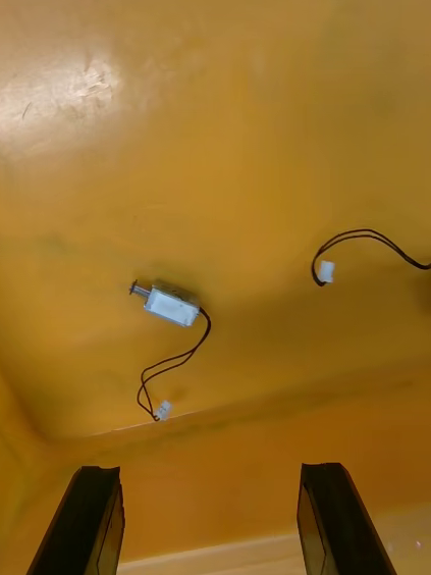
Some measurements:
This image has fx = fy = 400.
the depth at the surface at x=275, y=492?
Approximately 15.3 cm.
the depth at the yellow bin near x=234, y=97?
Approximately 14.0 cm.
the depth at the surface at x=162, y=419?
Approximately 19.8 cm.
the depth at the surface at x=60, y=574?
Approximately 7.2 cm.
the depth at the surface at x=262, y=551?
Approximately 14.3 cm.
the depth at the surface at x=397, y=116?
Approximately 14.3 cm.
